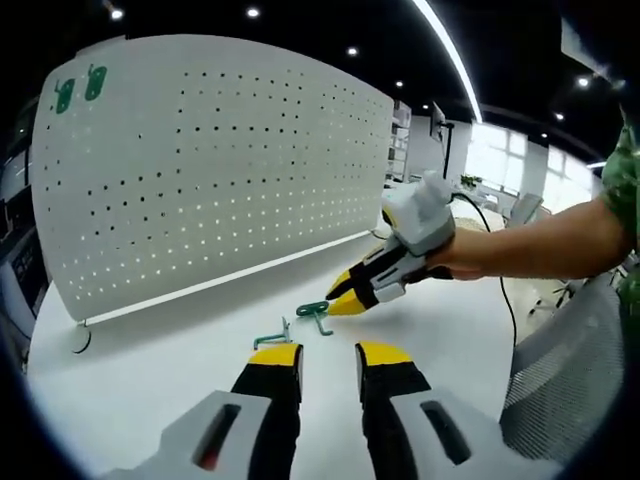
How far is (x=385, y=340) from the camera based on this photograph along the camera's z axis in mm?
235

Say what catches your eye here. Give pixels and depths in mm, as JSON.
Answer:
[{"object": "plate", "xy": [312, 308], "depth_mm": 263}, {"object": "tall white pegboard", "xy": [221, 170], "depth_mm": 246}, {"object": "hook", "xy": [270, 338], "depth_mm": 220}]

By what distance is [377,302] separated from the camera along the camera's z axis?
23.5cm

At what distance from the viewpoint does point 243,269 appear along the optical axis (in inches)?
13.02

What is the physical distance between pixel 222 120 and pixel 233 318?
258 mm

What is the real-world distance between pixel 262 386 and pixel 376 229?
0.56 metres

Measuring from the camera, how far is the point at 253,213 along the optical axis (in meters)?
0.31

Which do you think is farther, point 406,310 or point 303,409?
point 406,310

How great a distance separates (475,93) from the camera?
8.004 ft

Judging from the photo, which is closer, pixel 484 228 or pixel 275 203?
pixel 275 203

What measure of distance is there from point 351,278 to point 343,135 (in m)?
0.28

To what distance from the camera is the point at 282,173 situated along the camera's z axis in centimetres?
31.6

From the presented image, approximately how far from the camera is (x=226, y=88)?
0.20m

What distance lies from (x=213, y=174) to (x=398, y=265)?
10.16 inches

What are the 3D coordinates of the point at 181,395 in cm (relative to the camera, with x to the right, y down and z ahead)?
(-14.0, 14.7, 12.9)

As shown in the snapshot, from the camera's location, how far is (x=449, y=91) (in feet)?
10.14

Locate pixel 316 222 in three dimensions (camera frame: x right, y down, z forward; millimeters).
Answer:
(-18, -43, 411)

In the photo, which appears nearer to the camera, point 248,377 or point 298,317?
point 248,377
